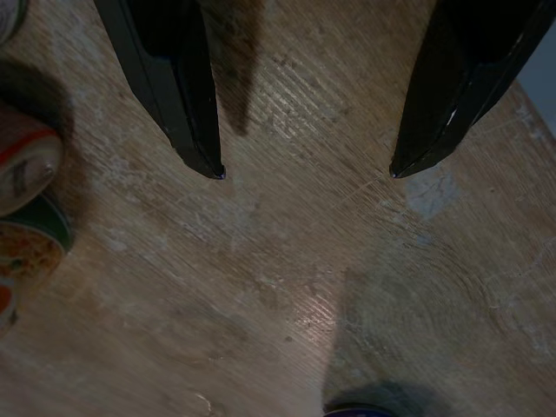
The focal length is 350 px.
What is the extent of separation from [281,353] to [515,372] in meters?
0.12

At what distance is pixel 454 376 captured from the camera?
18.2 centimetres

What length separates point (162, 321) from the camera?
0.616 ft

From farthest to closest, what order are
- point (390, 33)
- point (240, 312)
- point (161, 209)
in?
point (240, 312), point (161, 209), point (390, 33)

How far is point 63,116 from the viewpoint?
12.0 centimetres

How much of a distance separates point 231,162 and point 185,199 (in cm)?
2.7

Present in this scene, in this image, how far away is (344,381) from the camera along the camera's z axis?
197mm

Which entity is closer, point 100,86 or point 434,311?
point 100,86

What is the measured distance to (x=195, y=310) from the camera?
17.8 centimetres

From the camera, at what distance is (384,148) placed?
0.11m

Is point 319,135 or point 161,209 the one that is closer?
point 319,135

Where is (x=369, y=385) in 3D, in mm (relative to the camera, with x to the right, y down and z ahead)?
(51, 93, 197)

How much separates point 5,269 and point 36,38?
0.08m

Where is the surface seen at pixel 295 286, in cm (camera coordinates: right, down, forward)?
(0.8, 3.0, 15.9)

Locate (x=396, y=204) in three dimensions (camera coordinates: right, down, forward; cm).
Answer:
(4.3, -0.6, 12.7)

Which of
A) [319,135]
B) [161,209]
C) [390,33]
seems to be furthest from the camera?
[161,209]

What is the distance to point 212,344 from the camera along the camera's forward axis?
19.3cm

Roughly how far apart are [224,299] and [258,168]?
0.247 ft

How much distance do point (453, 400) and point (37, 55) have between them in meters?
0.25

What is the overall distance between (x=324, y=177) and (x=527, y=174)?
66 mm

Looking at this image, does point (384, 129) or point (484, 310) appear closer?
point (384, 129)

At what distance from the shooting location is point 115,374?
229 millimetres

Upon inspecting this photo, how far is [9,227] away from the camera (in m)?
0.12
